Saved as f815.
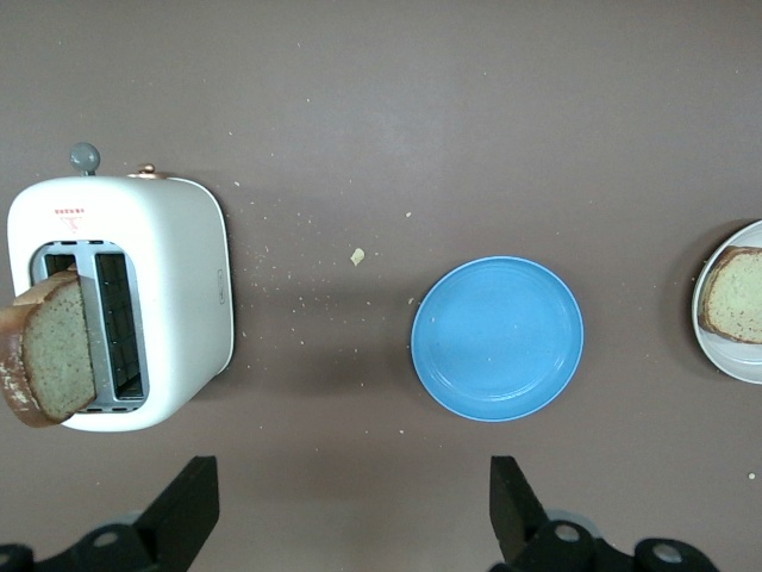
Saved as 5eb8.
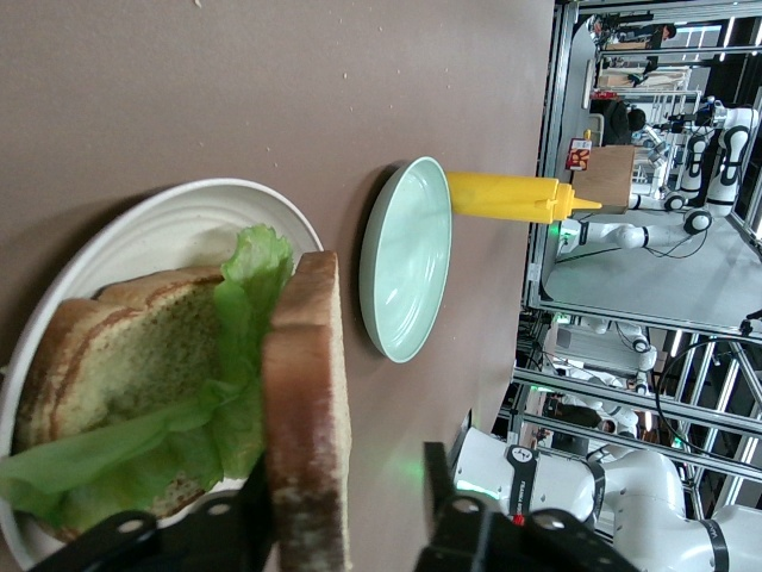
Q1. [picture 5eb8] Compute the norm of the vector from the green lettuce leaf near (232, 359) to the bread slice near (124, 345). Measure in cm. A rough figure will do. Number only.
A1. 5

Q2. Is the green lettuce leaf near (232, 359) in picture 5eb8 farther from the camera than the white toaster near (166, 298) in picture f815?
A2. no

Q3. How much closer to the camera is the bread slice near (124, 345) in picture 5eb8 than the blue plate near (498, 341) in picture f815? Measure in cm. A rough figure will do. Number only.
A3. 37

